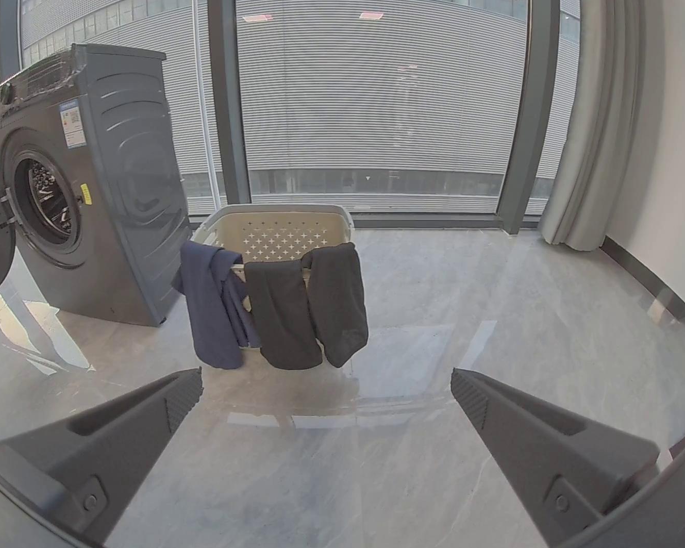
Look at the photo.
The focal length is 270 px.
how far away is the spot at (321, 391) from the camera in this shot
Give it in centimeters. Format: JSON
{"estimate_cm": 66.8}
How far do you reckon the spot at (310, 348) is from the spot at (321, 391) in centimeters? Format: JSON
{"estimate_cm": 13.4}
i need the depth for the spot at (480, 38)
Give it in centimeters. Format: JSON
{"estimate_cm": 90.6}
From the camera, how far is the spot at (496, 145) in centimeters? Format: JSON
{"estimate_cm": 124.1}
